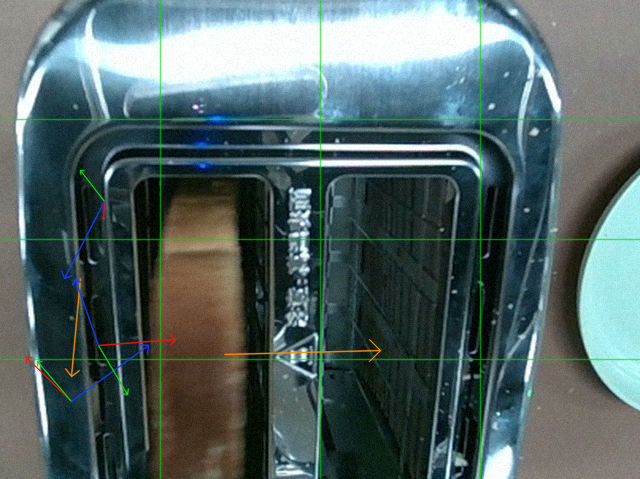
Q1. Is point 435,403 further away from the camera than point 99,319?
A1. Yep.

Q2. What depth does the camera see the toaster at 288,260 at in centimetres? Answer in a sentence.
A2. The camera's distance to the toaster at 288,260 comes out to 17.2 centimeters.

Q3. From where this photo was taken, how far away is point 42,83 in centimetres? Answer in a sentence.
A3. The z-distance from the camera to point 42,83 is 14.9 centimeters.

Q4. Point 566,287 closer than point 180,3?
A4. Nope.

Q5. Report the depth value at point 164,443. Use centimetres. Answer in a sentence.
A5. From the viewpoint of this photo, point 164,443 is 13.0 centimeters away.

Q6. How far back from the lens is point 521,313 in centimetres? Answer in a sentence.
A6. From the lens, point 521,313 is about 18.7 centimeters away.

